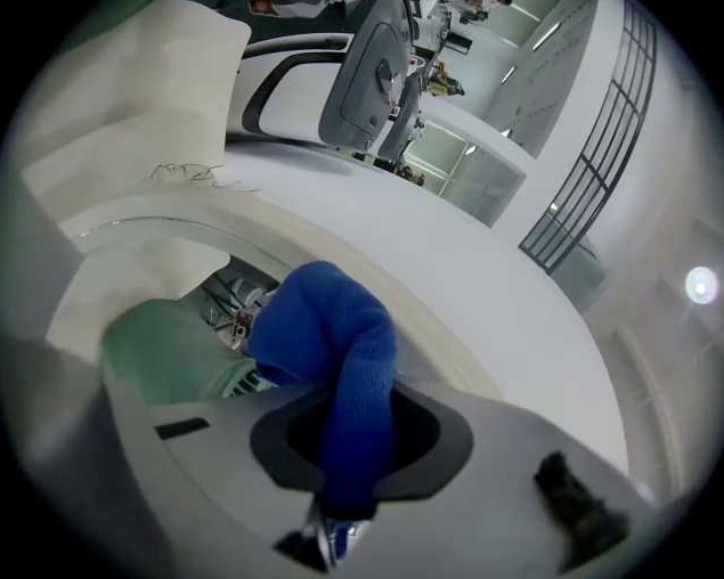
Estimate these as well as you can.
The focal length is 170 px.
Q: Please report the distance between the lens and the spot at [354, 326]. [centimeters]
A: It's 10.1 cm away.
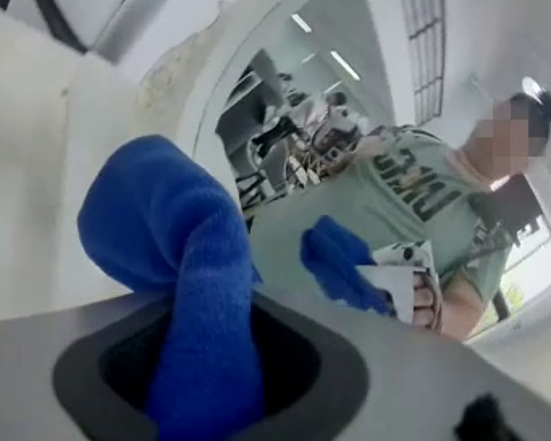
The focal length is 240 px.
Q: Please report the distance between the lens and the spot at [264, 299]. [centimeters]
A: It's 9.7 cm away.
